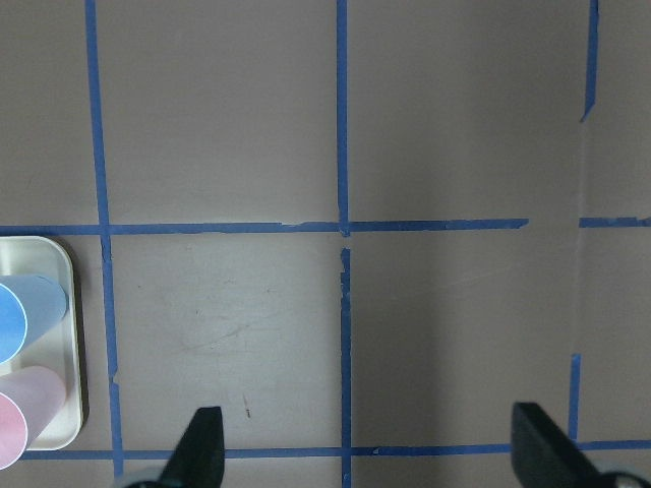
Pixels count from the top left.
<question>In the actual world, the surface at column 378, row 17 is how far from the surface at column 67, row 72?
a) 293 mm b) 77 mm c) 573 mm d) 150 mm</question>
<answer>a</answer>
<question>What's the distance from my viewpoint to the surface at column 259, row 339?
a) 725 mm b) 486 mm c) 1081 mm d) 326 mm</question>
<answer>b</answer>
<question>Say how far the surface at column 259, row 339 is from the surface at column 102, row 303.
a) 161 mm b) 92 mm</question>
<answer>a</answer>
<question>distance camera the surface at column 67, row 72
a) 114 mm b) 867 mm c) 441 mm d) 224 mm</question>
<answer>c</answer>
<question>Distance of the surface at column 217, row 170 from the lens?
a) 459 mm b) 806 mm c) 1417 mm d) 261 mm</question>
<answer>a</answer>
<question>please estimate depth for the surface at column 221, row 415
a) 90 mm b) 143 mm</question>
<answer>b</answer>
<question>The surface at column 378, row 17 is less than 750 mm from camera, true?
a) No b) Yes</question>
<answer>b</answer>
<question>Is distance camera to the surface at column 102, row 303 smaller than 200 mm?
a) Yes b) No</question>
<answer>b</answer>
